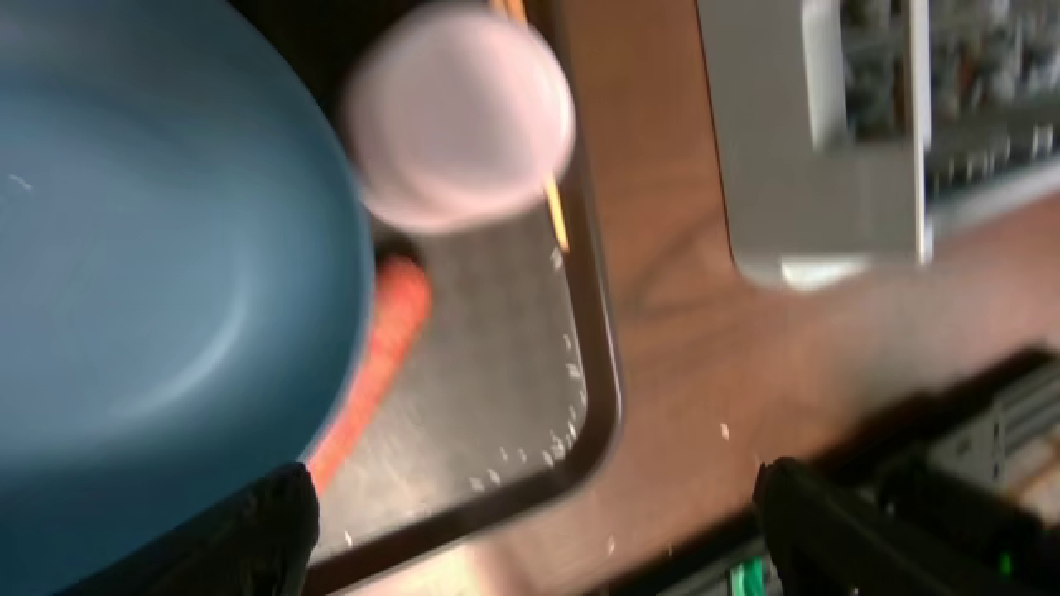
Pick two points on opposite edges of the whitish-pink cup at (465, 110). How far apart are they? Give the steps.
True size ≈ 6.5 cm
Opposite edges: (352, 145), (564, 80)
Size in the image = √((564 - 352)² + (145 - 80)²) = 222 px
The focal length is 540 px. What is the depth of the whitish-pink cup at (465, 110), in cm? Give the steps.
Depth = focal length × true size / size in the image = 540 × 6.5 / 222 = 15.8 cm
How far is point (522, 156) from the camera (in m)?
0.16
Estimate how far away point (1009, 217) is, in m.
0.39
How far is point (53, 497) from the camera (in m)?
0.18
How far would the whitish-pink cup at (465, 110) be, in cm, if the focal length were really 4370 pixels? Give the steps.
Depth = focal length × true size / size in the image = 4370 × 6.5 / 222 = 128.0 cm
